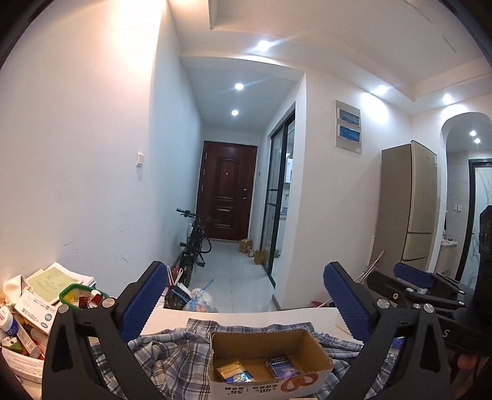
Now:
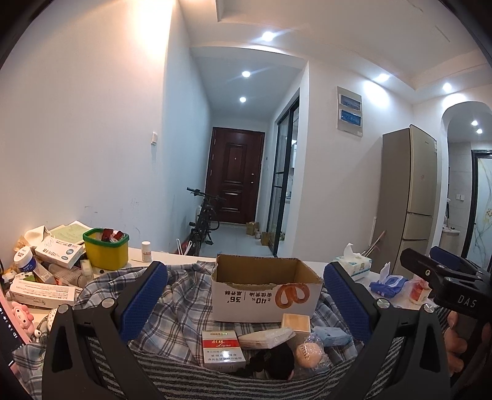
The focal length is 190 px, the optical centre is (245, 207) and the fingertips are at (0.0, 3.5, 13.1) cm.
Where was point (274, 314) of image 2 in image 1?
[278, 396]
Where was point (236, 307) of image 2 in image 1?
[237, 396]
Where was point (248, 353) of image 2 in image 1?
out of view
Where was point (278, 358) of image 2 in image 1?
out of view
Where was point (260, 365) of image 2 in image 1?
out of view
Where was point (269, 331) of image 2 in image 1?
out of view
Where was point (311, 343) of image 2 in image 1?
out of view
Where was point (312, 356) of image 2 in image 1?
out of view
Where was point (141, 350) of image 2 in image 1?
out of view
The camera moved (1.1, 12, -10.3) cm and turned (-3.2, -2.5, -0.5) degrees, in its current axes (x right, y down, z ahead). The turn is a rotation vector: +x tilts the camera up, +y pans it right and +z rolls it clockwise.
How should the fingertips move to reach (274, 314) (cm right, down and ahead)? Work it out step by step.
Match in image 1: (278, 396)
Lens distortion: too large to triangulate
Depth ≈ 32.1 cm
Right of the camera ≈ 5.4 cm
Down from the camera ≈ 20.4 cm
From the fingertips = (right, down, depth) - fingertips = (5.4, 20.4, 32.1) - (0.0, 3.5, 13.1) = (5.4, 16.9, 19.0) cm
Between the fingers? no
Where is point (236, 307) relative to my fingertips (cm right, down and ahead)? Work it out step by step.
Match in image 1: (237, 396)
Lens distortion: too large to triangulate
Depth ≈ 31.4 cm
Right of the camera ≈ -1.8 cm
Down from the camera ≈ 18.4 cm
From the fingertips = (right, down, depth) - fingertips = (-1.8, 18.4, 31.4) - (0.0, 3.5, 13.1) = (-1.8, 14.9, 18.3) cm
Between the fingers? no
